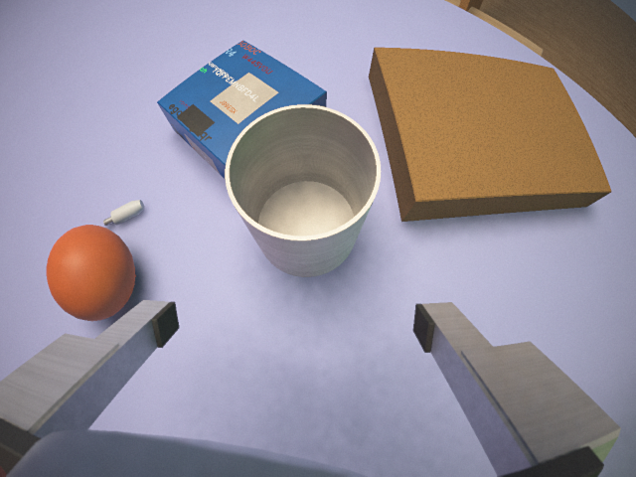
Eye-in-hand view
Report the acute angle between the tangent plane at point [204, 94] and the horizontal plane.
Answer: around 0°
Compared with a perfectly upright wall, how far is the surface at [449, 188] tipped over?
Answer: around 90°
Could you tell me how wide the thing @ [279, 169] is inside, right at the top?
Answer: around 7 cm
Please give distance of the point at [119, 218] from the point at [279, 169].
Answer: around 13 cm
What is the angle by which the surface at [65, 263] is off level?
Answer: around 7°
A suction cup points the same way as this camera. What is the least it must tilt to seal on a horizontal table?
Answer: around 17°
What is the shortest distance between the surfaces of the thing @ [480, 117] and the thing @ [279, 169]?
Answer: around 3 cm
